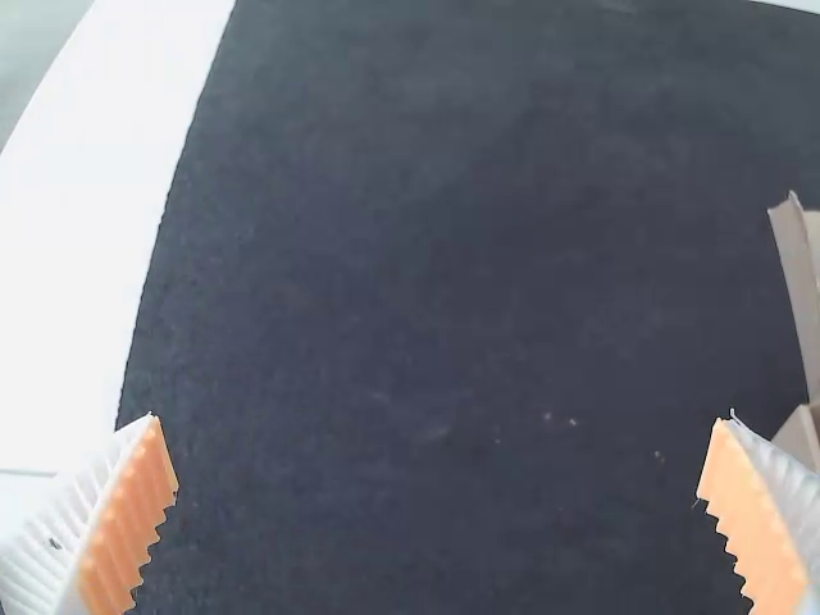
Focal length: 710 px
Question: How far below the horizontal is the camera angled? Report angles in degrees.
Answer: 52

